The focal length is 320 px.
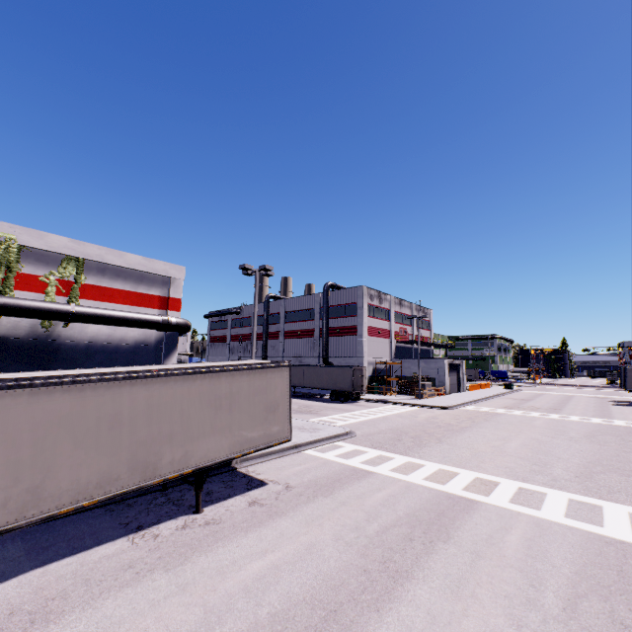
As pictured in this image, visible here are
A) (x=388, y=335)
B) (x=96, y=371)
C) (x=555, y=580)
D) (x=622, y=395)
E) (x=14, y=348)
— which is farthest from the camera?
(x=622, y=395)

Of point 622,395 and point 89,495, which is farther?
point 622,395

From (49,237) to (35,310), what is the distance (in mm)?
4534

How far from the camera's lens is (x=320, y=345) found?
159ft

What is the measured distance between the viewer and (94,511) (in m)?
8.83

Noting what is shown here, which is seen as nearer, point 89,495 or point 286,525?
point 89,495

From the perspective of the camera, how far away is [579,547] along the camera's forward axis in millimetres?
7527

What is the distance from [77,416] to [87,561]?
3.02 metres

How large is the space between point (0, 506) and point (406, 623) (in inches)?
296

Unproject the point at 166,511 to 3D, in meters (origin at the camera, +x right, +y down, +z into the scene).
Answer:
(-4.22, 5.51, 8.92)

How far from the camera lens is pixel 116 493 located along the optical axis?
7.20 metres

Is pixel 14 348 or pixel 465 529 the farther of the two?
pixel 14 348

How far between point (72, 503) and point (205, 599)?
349 centimetres

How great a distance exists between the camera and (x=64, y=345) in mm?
18234

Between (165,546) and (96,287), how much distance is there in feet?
57.5

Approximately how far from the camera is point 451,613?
543cm

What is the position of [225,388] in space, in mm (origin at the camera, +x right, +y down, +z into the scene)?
(-2732, 2195, 9555)

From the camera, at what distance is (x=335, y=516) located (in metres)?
8.78

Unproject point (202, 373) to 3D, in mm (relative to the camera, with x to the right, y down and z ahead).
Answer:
(-3231, 1651, 9031)

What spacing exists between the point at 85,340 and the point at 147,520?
1474cm

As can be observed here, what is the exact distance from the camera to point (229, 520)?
332 inches

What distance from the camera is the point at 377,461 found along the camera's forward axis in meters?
13.9

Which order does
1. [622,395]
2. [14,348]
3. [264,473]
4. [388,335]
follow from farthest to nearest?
[622,395] → [388,335] → [14,348] → [264,473]
